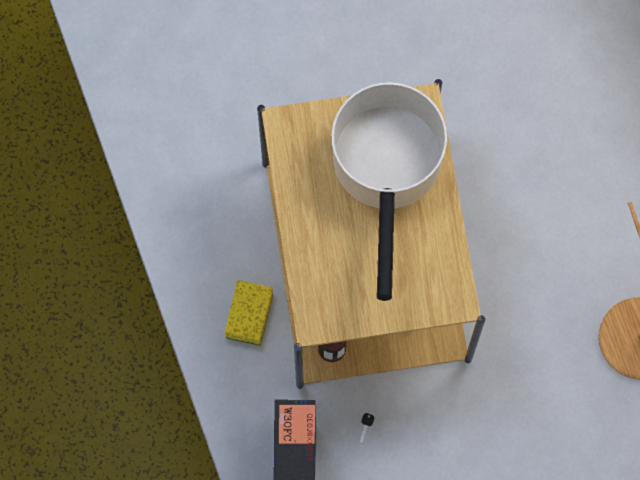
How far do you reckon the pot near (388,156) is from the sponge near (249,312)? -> 37 cm
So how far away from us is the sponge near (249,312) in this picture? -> 318 cm
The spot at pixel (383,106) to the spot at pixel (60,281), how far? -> 120 cm
